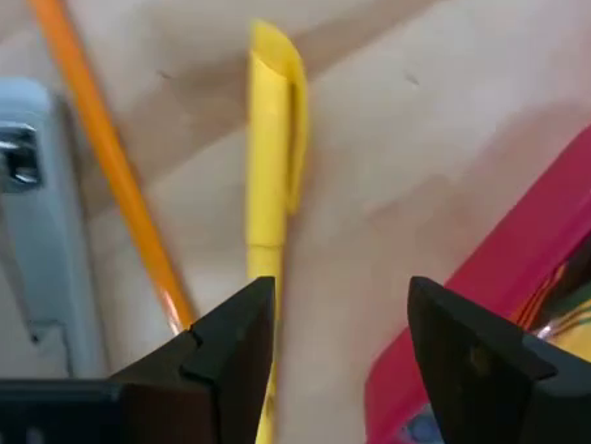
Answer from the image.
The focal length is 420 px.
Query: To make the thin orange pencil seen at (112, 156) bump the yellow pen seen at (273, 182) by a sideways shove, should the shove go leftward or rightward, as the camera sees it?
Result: Rightward.
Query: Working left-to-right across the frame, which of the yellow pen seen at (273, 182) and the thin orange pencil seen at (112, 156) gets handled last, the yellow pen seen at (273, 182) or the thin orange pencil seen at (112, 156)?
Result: The yellow pen.
